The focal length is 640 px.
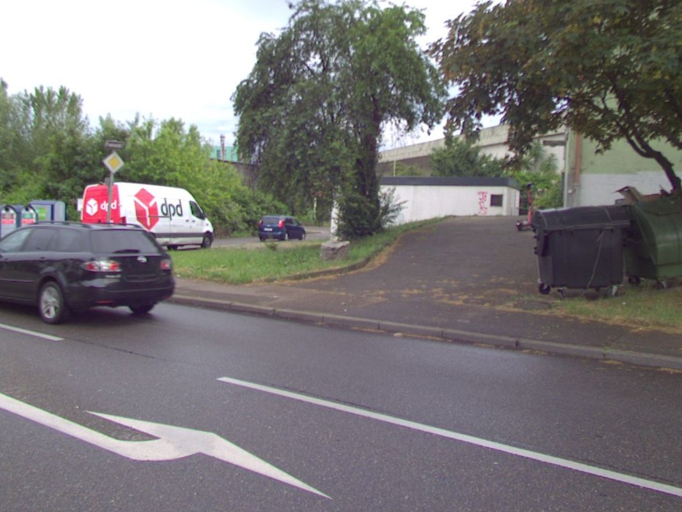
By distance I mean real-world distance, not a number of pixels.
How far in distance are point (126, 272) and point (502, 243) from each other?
9862 mm

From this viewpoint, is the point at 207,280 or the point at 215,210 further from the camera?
the point at 215,210

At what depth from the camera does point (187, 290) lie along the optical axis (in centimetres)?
861

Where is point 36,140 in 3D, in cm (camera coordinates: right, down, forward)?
(-1984, -728, 4007)

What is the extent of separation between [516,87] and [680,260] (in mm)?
3846

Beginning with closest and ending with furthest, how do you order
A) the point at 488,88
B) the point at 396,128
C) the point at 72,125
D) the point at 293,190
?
the point at 488,88 → the point at 293,190 → the point at 396,128 → the point at 72,125

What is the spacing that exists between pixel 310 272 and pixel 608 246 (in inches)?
231

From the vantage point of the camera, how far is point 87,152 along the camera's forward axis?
35.8 m

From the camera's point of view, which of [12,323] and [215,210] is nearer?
[12,323]

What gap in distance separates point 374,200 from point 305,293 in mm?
7695

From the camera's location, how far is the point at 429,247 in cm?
1590

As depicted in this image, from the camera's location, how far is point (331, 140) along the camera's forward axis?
1646 centimetres

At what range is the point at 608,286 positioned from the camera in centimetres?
1019

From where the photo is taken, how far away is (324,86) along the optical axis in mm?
17012

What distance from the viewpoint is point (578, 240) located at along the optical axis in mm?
10106

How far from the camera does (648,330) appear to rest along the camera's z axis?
8480 millimetres

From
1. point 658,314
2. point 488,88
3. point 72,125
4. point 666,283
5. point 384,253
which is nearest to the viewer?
point 488,88

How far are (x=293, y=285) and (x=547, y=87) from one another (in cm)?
617

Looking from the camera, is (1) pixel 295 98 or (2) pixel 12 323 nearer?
(2) pixel 12 323

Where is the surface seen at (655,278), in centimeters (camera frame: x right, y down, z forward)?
(497, 32, 1041)

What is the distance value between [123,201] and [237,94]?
7.04 metres

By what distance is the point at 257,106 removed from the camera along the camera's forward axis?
18.2 meters

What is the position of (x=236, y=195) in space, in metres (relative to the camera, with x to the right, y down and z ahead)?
(-7.82, -4.40, 46.88)
